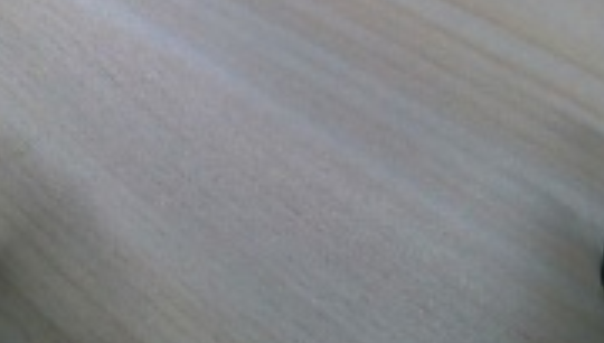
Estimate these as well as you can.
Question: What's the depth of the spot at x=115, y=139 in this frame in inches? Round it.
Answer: Approximately 4in.

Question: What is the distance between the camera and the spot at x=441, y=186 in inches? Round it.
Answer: The depth is 4in.

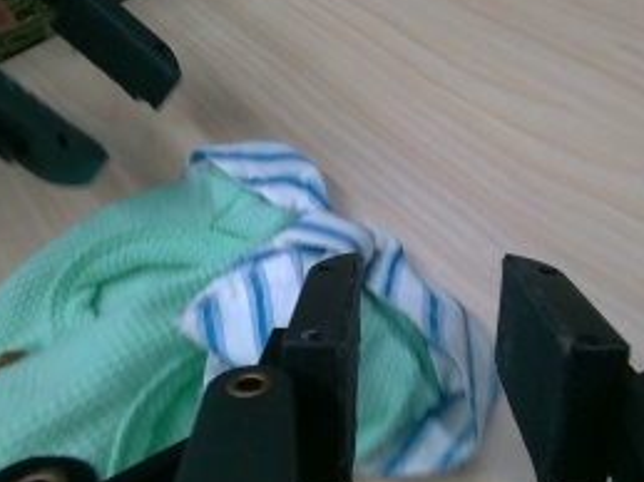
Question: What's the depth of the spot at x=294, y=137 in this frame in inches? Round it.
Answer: Approximately 9in.

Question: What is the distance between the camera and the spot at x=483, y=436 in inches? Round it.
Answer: The depth is 6in.

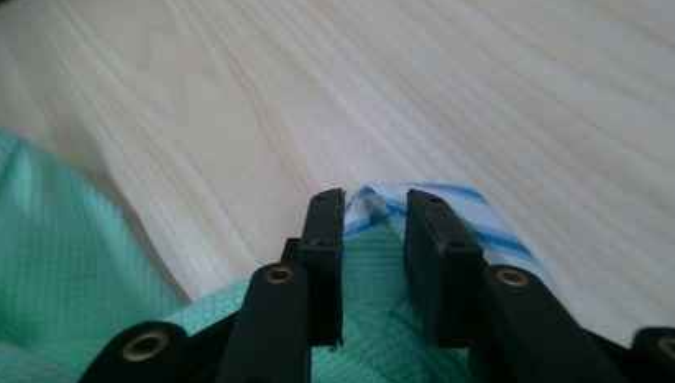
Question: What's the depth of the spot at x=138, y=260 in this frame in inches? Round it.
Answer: Approximately 4in.

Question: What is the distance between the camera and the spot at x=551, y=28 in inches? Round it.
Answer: The depth is 6in.

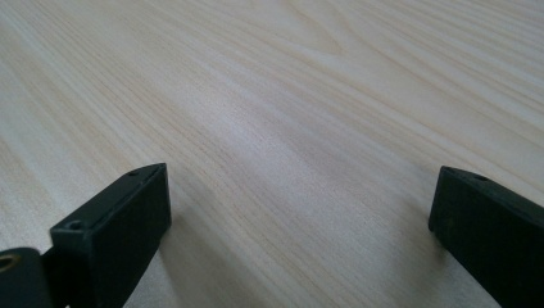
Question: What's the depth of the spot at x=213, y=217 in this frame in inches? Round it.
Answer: Approximately 4in.

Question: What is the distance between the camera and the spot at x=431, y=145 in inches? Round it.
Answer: The depth is 4in.

